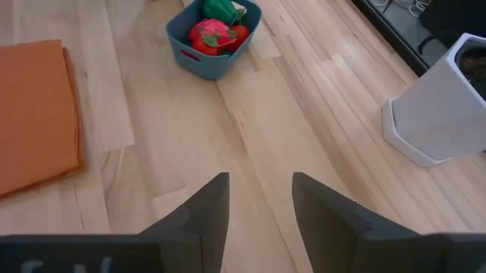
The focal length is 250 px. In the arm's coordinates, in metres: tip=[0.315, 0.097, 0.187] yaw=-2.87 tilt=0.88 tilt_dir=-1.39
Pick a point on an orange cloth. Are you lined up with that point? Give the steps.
Orange cloth: at (41, 147)
Spot straight below the gripper: (230, 240)
Gap right in the picture ≈ -0.226 m
Gap up in the picture ≈ 0.092 m
Picture right, in the arm's axes = (cos(yaw), sin(yaw)) = (cos(-2.87), sin(-2.87)) = (-0.963, -0.268)
Picture up, in the arm's axes = (-sin(yaw), cos(yaw)) = (0.268, -0.963)
Move = gap right * picture right + gap up * picture up = -0.226 * (-0.963, -0.268) + 0.092 * (0.268, -0.963) = (0.242, -0.028) m
New position = tip + move = (0.315, 0.097) + (0.242, -0.028) = (0.557, 0.069) m
Distance to move = sqrt(0.242^2 + (-0.028)^2) = 0.244 m
Lined up (within 0.02 m)? 0.244 >= 0.02, so no
